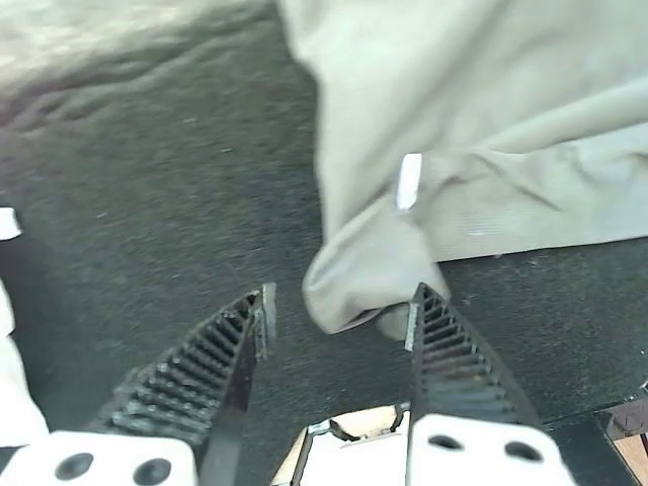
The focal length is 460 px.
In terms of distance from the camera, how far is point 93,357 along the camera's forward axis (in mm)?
230

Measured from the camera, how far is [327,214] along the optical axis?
19.5 centimetres

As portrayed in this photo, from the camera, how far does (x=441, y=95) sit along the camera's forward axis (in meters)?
0.166

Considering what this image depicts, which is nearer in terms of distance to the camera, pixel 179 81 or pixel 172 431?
pixel 172 431

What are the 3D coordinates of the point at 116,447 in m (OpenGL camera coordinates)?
(-0.031, -0.033, -0.073)

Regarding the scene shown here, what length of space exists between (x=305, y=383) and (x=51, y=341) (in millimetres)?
127

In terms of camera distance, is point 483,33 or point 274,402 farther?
point 274,402

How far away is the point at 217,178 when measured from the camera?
0.189 m

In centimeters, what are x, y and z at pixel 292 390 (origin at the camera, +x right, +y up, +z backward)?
(-1.1, -8.1, -24.4)

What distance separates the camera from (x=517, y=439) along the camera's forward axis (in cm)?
7.7

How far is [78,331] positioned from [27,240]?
0.166ft

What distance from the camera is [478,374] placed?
9.5 cm

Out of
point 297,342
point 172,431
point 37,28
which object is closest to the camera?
point 172,431

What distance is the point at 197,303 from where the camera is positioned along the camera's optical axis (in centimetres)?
21.8

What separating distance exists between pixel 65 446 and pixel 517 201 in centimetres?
17.1

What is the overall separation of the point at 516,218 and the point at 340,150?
78 millimetres

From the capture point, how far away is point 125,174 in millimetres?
187

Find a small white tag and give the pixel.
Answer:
[408, 183]

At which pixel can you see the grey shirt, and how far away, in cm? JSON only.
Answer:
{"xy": [476, 111], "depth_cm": 17.0}
